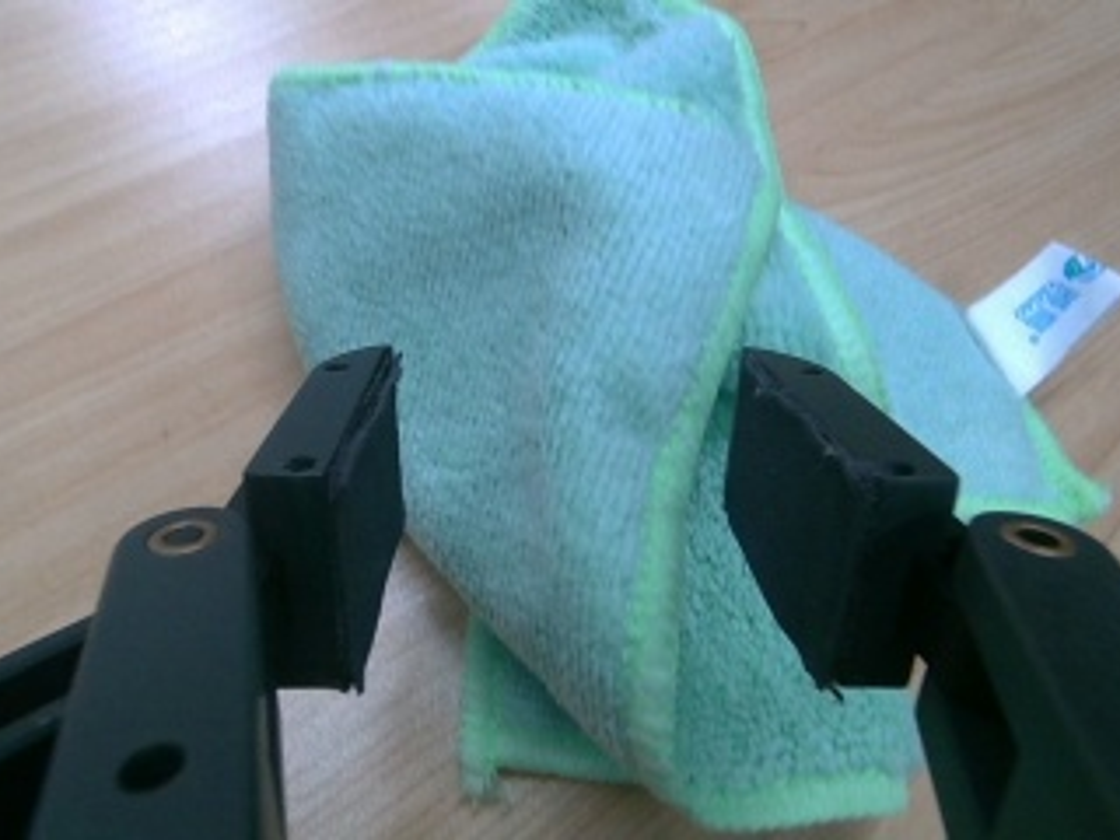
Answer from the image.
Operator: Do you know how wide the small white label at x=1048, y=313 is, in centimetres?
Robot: 2.0 cm wide.
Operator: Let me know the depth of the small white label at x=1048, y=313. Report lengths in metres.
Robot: 0.167 m from the camera.
